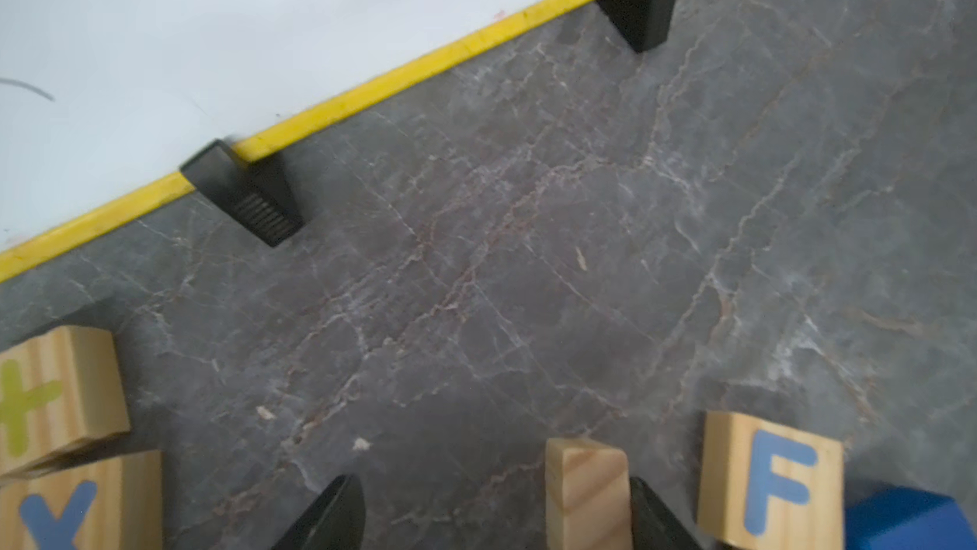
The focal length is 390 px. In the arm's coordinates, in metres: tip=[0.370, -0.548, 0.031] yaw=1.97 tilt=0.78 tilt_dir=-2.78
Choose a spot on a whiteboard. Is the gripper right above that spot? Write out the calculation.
Whiteboard: pixel (104, 53)
Spot straight below the gripper: (483, 488)
Gap right in the image ≈ -0.083 m
Gap up in the image ≈ 0.086 m
Image right, in the arm's axes = (cos(yaw), sin(yaw)) = (cos(1.97), sin(1.97)) = (-0.389, 0.921)
Image up, in the arm's axes = (-sin(yaw), cos(yaw)) = (-0.921, -0.389)
Move = gap right × image right + gap up × image up = -0.083 × (-0.389, 0.921) + 0.086 × (-0.921, -0.389) = (-0.047, -0.110) m
Goal = tip + move = (0.370, -0.548) + (-0.047, -0.110) = (0.323, -0.658) m
Length of the move = √((-0.047)² + (-0.110)²) = 0.120 m
Lined up (within 0.02 m)? 0.120 ≥ 0.02, so no
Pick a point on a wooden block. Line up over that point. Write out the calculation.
Wooden block: pixel (77, 521)
Spot straight below the gripper: (483, 488)
Gap right in the image ≈ -0.099 m
Gap up in the image ≈ -0.005 m
Image right, in the arm's axes = (cos(yaw), sin(yaw)) = (cos(1.97), sin(1.97)) = (-0.389, 0.921)
Image up, in the arm's axes = (-sin(yaw), cos(yaw)) = (-0.921, -0.389)
Move = gap right × image right + gap up × image up = -0.099 × (-0.389, 0.921) + (-0.005) × (-0.921, -0.389) = (0.043, -0.089) m
Goal = tip + move = (0.370, -0.548) + (0.043, -0.089) = (0.413, -0.637) m
Length of the move = √(0.043² + (-0.089)²) = 0.099 m
Already lined up (within 0.02 m)? 0.099 ≥ 0.02, so no
